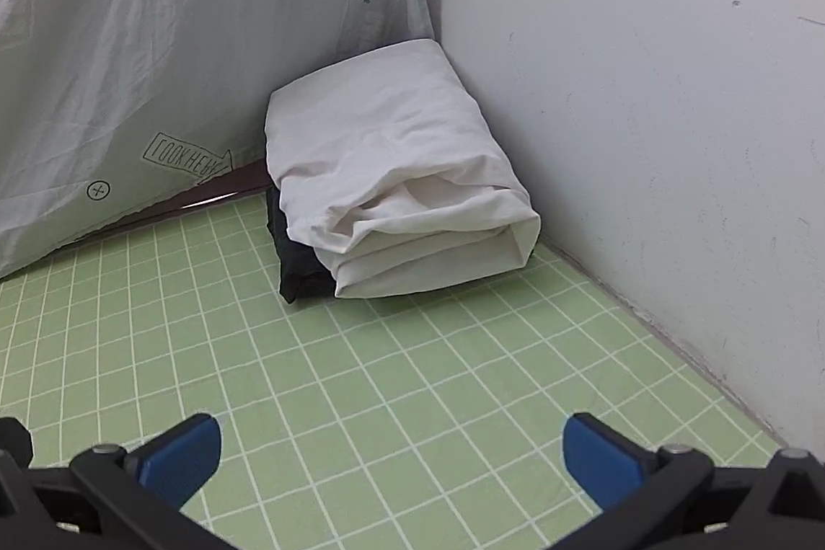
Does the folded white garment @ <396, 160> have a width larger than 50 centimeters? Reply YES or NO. NO
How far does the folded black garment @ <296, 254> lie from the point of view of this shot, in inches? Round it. 20 inches
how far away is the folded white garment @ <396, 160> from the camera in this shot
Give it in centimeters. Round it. 48 centimeters
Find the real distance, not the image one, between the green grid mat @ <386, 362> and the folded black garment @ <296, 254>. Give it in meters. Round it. 0.14 meters
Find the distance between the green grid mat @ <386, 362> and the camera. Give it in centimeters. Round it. 45 centimeters
